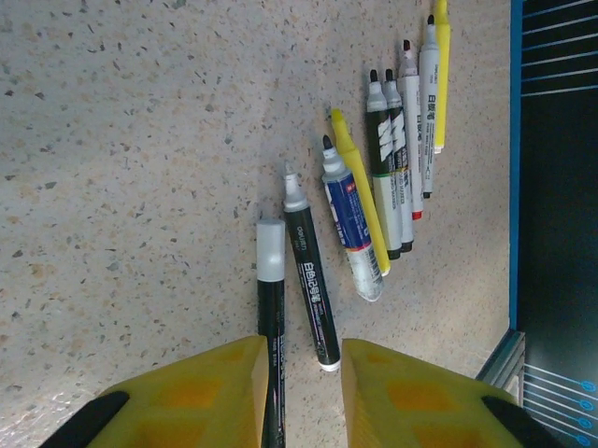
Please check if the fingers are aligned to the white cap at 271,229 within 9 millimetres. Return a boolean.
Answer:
false
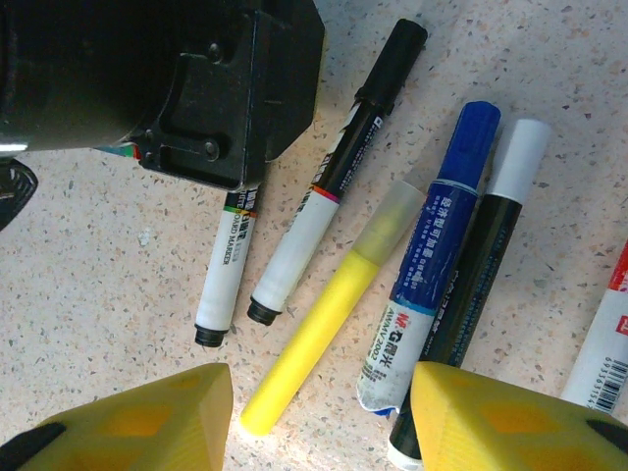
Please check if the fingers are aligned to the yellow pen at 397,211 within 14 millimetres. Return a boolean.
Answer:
false
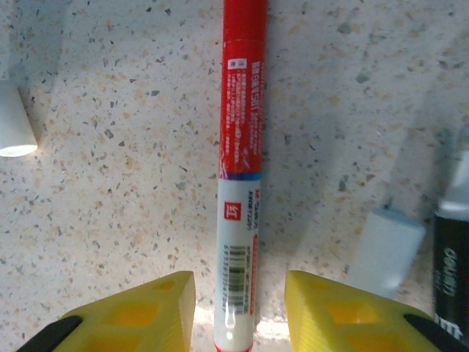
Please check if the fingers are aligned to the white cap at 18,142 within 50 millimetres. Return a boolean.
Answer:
false
